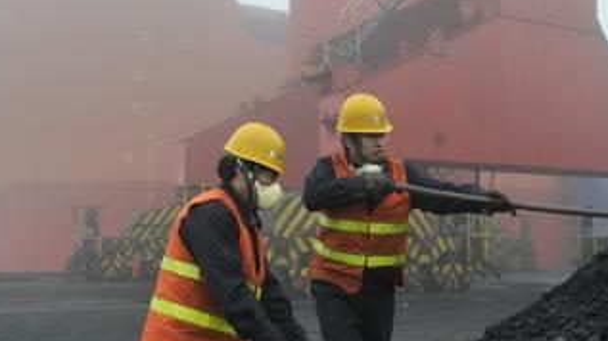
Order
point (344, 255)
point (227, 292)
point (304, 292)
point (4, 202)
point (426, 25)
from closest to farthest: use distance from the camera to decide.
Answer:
point (227, 292)
point (344, 255)
point (304, 292)
point (426, 25)
point (4, 202)

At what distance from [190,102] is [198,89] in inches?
17.4

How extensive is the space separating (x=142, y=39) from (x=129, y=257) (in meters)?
7.59

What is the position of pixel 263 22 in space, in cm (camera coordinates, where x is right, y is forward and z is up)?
(-132, 2596, 505)

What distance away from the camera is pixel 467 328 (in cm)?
761

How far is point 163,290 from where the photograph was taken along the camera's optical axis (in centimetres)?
268

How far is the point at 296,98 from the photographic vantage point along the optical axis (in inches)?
571

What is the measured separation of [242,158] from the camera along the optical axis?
2789 mm

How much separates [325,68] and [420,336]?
690 cm

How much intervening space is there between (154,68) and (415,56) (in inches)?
444

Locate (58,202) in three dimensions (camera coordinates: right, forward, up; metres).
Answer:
(-6.43, 20.92, -0.83)

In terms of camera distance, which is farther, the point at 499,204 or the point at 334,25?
the point at 334,25

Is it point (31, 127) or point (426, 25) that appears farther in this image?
point (31, 127)

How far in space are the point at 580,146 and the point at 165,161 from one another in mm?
11992

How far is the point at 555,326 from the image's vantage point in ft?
10.6

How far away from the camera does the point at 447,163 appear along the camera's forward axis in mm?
12197

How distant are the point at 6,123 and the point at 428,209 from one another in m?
19.6

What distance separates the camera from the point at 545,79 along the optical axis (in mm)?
12615

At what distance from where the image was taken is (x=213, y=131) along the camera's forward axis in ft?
48.9

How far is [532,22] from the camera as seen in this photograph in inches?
498

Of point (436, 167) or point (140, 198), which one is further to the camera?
point (140, 198)

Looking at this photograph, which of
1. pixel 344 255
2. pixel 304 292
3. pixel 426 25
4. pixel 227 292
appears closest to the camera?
pixel 227 292

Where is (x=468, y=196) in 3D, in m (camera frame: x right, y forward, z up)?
(0.78, 3.53, -0.12)
